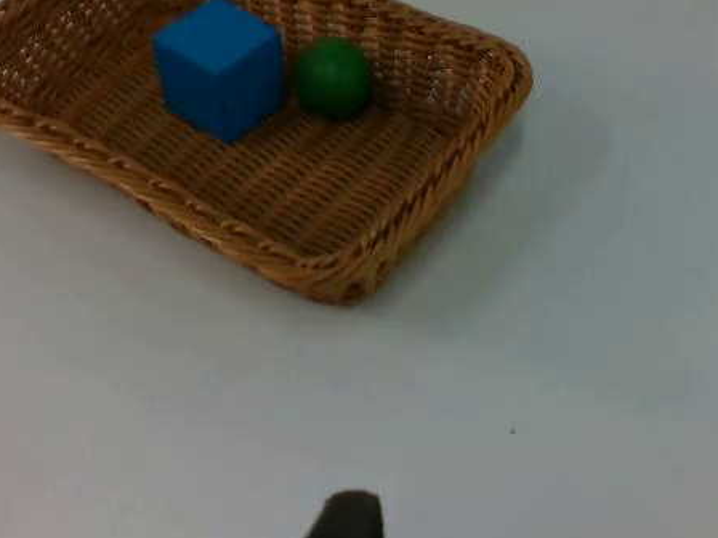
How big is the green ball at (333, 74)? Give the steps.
Physical size ≈ 4.4 cm
Edges: (333, 37), (333, 117)
Size in the image = 117 − 37 = 80 px
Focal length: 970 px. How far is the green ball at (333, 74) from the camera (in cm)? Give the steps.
Depth = focal length × physical size ÷ size in the image = 970 × 4.4 ÷ 80 = 53.4 cm
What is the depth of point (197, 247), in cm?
52.6
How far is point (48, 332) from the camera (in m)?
0.490
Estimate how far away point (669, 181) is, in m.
0.556
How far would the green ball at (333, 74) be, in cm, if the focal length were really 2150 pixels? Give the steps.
Depth = focal length × physical size ÷ size in the image = 2150 × 4.4 ÷ 80 = 118.2 cm
